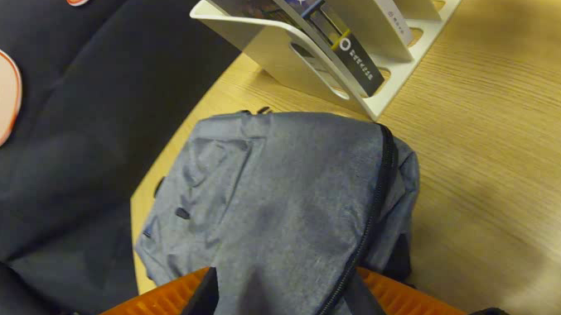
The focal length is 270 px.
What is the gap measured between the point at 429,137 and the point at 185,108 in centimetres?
57.6

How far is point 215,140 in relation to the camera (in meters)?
0.394

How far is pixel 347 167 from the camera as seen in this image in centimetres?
19.7

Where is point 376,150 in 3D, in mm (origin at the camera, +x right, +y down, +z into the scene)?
(70, -6, 184)

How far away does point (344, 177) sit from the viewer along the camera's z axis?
0.194m

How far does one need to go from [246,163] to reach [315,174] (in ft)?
0.389

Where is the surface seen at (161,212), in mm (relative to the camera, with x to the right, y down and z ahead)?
(-193, 101, 390)

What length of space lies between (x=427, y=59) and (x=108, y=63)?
594 mm

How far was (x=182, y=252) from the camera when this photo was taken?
30.9cm

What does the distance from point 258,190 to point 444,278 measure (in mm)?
199

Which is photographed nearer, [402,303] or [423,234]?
[402,303]

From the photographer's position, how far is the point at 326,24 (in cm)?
22.0

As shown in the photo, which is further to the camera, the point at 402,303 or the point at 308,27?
the point at 308,27

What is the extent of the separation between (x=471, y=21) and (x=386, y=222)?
331mm

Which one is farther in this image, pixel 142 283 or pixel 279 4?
pixel 142 283

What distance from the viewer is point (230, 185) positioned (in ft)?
1.029

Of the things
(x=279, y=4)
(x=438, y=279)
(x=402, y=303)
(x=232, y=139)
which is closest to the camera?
(x=402, y=303)

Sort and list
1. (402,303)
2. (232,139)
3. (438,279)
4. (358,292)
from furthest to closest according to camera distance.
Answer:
(232,139)
(438,279)
(358,292)
(402,303)

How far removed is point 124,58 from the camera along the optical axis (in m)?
0.475

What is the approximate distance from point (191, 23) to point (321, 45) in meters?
0.449

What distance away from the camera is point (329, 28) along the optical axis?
0.223 m

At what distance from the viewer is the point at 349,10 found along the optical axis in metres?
0.238

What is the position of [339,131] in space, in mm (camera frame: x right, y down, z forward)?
(50, -26, 220)
